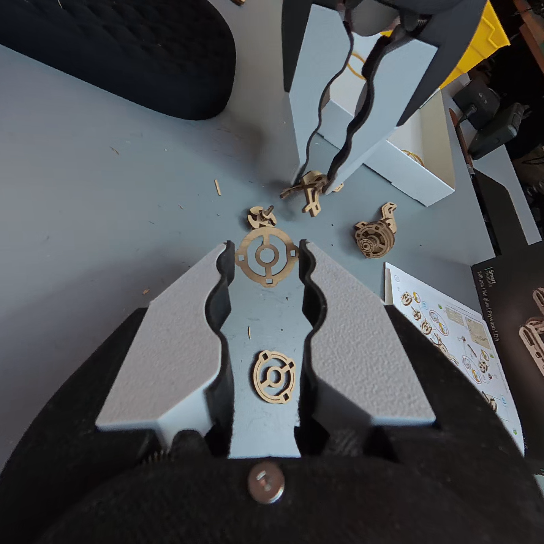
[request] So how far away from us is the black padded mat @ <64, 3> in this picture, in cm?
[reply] Looks like 17.6 cm.
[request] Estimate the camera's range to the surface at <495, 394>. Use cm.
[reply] 26.3 cm or so.
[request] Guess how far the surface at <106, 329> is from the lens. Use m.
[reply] Roughly 0.148 m from the viewpoint.
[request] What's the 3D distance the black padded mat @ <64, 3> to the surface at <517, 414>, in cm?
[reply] Estimated: 45.8 cm.
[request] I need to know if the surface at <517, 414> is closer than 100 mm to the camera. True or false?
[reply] false
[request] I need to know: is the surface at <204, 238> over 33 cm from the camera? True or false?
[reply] false
